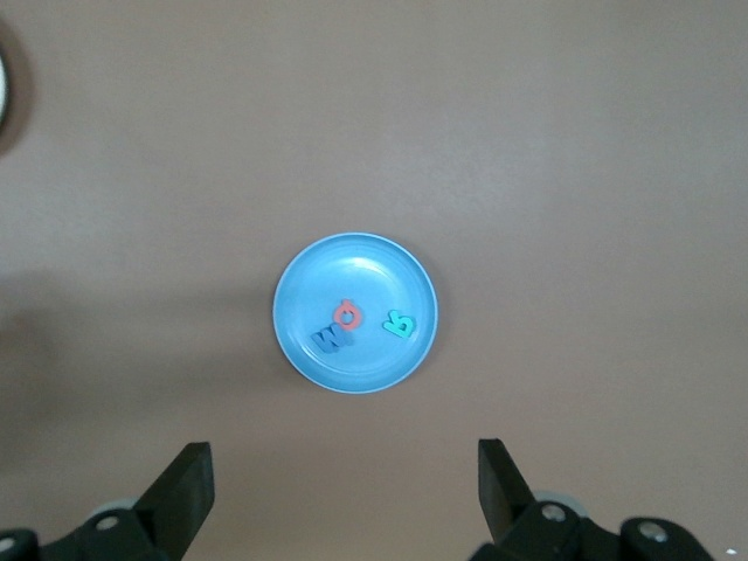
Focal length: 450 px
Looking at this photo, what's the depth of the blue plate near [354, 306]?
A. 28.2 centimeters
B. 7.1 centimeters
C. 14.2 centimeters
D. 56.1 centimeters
D
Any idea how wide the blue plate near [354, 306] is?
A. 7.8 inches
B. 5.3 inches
A
